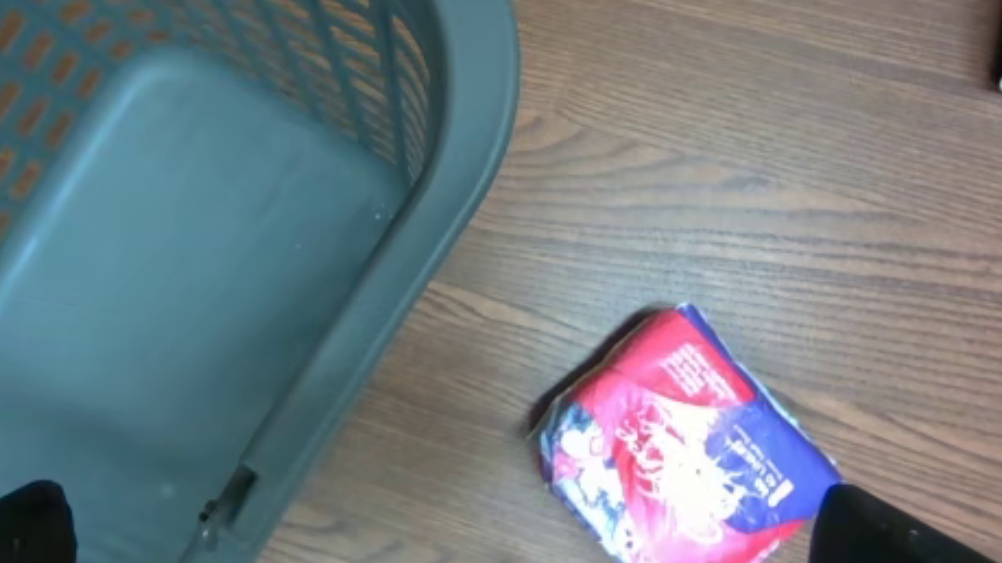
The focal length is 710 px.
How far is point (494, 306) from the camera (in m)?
0.455
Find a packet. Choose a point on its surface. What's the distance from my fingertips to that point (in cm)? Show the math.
Where the fingertips would meet: at (422, 523), depth ≈ 9.5 cm
Packet: at (686, 470), depth ≈ 37.6 cm
Forward = object depth - fingertip depth = 37.6 - 9.5 = 28.1 cm
Right of the fingertips ≈ 13.7 cm
Down from the fingertips ≈ 7.1 cm
Distance = √(forward² + right² + down²) = √(28.1² + 13.7² + 7.1²) = 32.1 cm
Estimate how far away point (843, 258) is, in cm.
43.8
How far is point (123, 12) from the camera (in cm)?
40.9
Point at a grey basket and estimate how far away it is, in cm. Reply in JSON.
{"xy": [125, 97], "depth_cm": 45.7}
